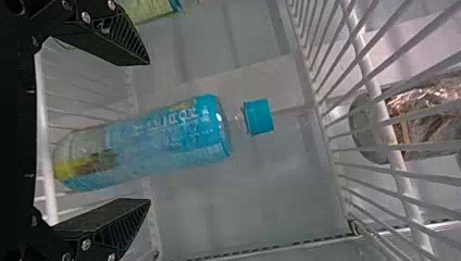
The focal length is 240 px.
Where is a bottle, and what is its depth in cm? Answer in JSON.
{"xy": [178, 138], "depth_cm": 19.3}
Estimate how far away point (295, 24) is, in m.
0.349
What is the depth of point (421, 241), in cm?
15.2
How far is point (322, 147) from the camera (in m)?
0.362
